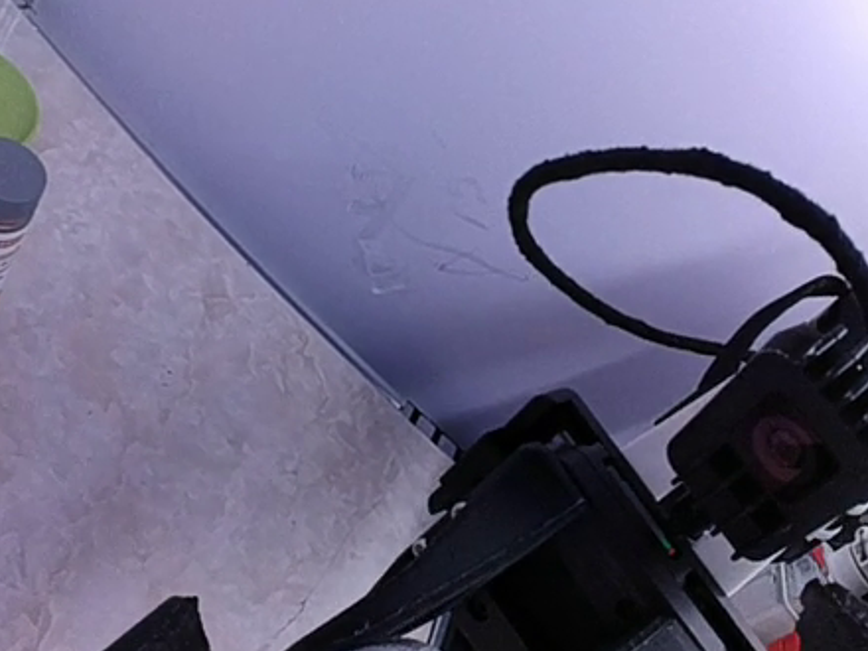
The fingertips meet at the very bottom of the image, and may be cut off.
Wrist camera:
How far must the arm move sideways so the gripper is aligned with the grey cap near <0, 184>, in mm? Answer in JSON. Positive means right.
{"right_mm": -261}
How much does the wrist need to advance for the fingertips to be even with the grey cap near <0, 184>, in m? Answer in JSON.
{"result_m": 0.235}
